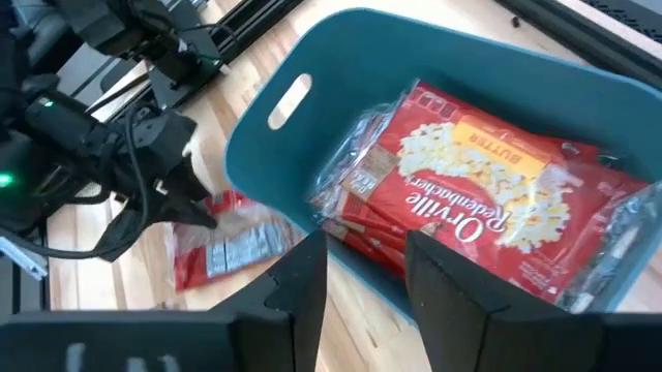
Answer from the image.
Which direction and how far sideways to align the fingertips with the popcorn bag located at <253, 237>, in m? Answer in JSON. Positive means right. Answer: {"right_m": -0.102}
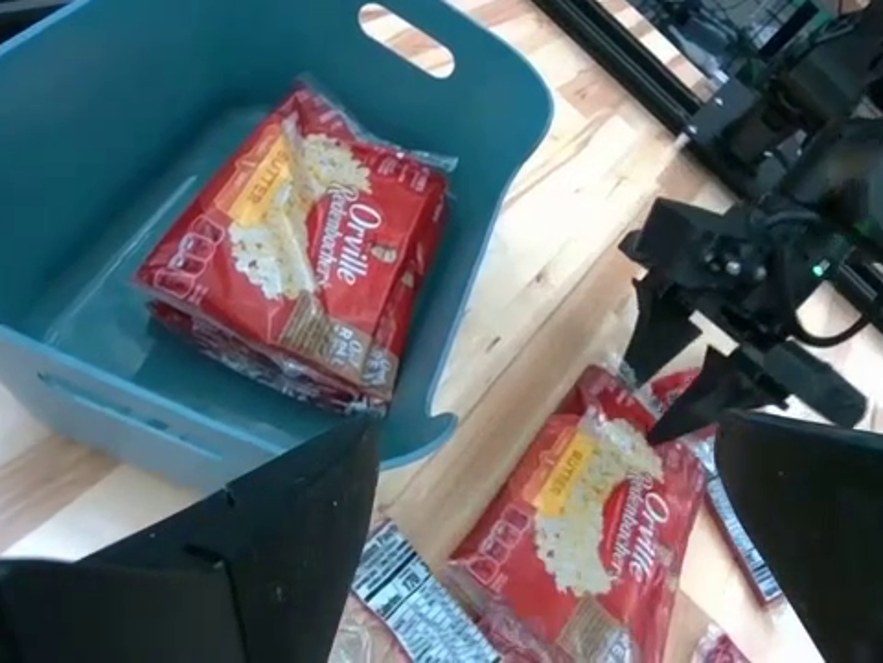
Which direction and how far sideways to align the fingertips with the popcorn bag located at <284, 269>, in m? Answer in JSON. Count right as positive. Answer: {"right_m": -0.109}
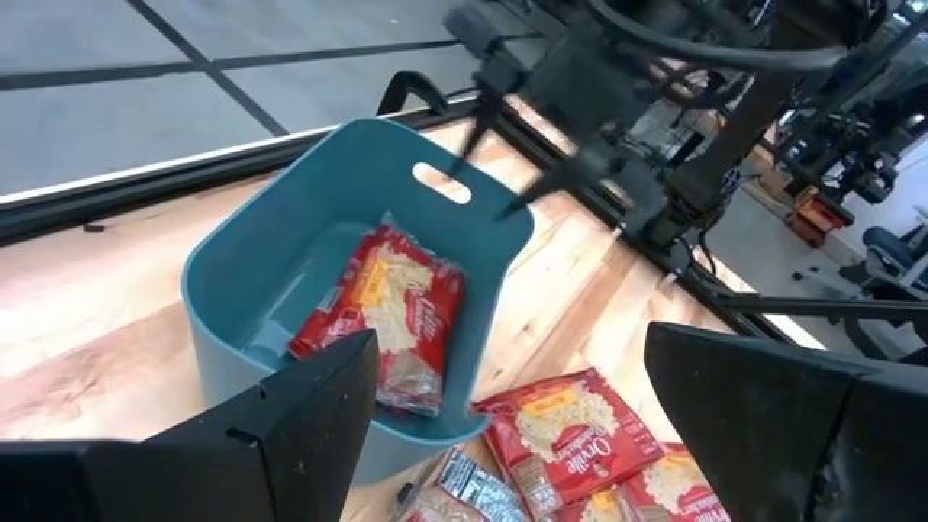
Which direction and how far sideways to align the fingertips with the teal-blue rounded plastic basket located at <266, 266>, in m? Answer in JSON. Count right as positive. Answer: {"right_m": -0.170}
